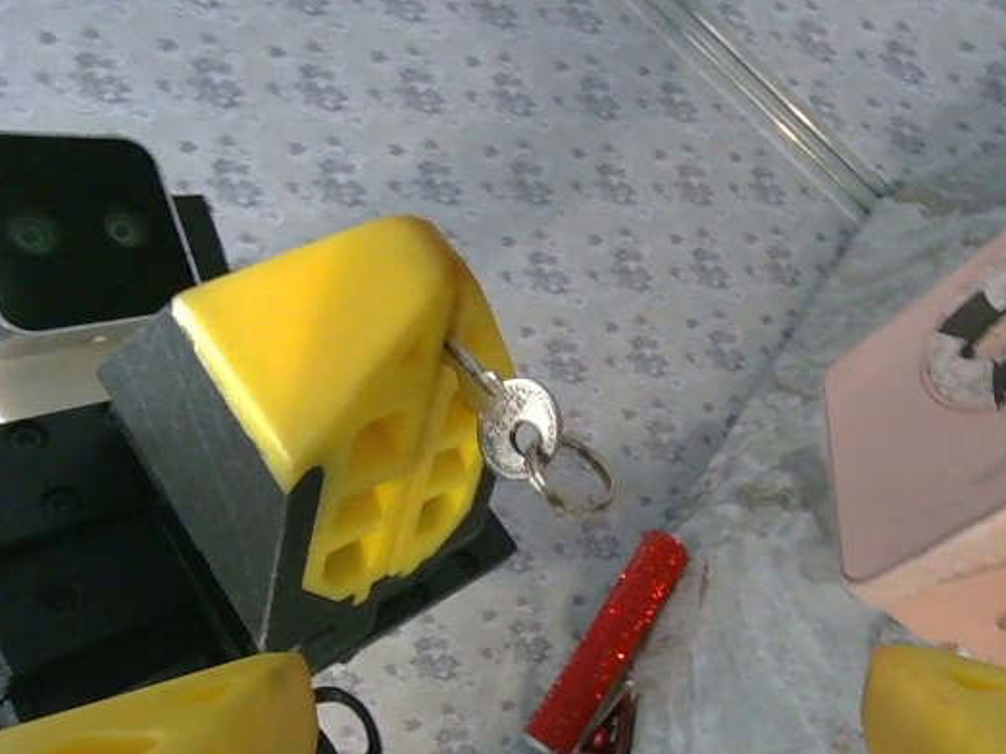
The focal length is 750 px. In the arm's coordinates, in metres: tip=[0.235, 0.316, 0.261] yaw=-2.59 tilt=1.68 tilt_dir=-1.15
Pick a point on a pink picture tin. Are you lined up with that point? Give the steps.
Pink picture tin: pixel (987, 420)
Where the gripper would land if lowered straight down: below the image
Error right in the image ≈ 0.082 m
Error up in the image ≈ 0.211 m
Image right, in the arm's axes = (cos(yaw), sin(yaw)) = (cos(-2.59), sin(-2.59)) = (-0.852, -0.524)
Image up, in the arm's axes = (-sin(yaw), cos(yaw)) = (0.524, -0.852)
Move = error right * image right + error up * image up = 0.082 * (-0.852, -0.524) + 0.211 * (0.524, -0.852) = (0.041, -0.223) m
Target = tip + move = (0.235, 0.316) + (0.041, -0.223) = (0.276, 0.093) m
Length of the move = sqrt(0.041^2 + (-0.223)^2) = 0.227 m
Lined up (within 0.02 m)? 0.227 >= 0.02, so no
